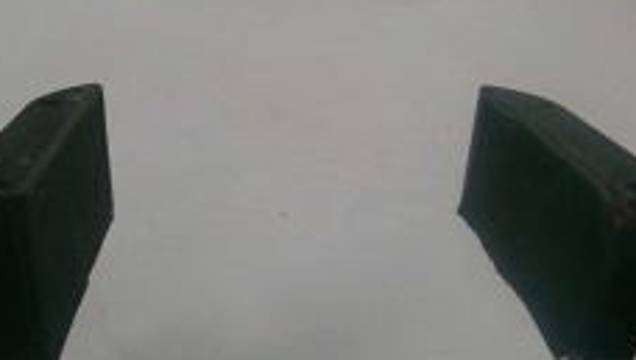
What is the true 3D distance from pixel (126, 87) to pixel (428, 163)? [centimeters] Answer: Approximately 12 centimeters
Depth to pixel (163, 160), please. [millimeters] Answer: Approximately 204 millimeters
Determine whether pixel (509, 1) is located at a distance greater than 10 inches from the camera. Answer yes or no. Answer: Yes
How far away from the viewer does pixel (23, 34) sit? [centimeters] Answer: Approximately 24 centimeters
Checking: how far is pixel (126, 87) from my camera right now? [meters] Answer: Approximately 0.23 meters
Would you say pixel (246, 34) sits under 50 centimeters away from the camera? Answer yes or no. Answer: Yes
